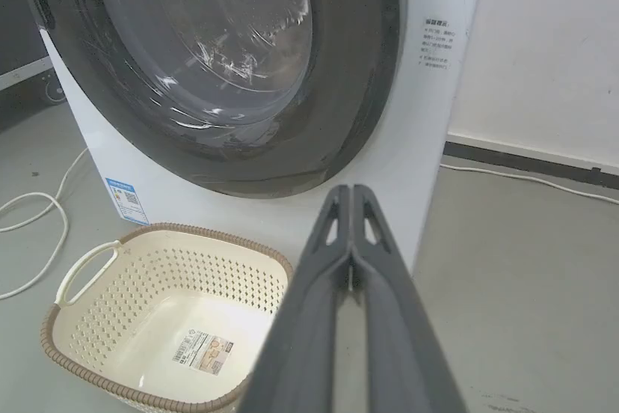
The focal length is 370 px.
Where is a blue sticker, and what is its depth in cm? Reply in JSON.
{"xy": [122, 190], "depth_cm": 70.3}
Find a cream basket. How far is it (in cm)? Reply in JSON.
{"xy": [155, 334], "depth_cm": 60.0}
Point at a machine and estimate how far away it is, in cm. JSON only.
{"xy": [256, 29], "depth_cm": 46.1}
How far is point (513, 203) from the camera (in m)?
0.894
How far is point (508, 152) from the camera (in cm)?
96.2
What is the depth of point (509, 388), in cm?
55.5
